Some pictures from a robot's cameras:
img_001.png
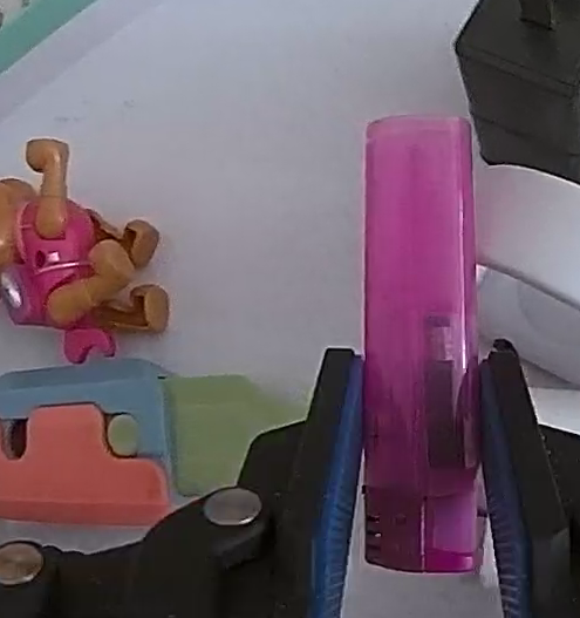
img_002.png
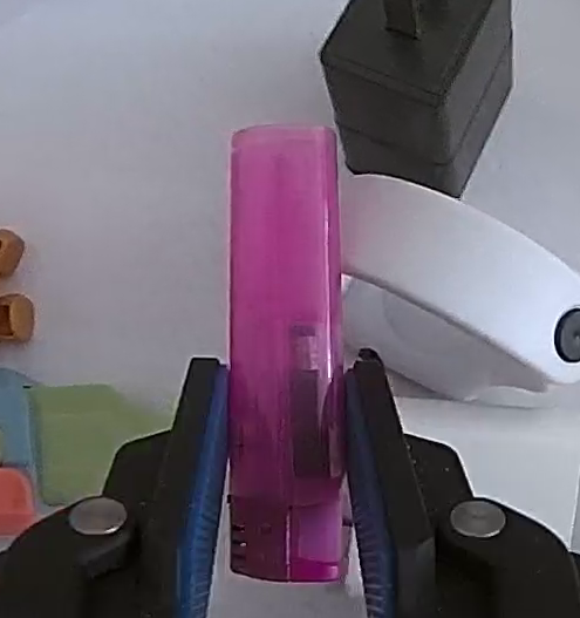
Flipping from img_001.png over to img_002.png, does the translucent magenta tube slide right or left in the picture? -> left
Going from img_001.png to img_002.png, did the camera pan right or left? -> right
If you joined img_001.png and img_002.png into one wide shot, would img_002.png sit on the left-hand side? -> no
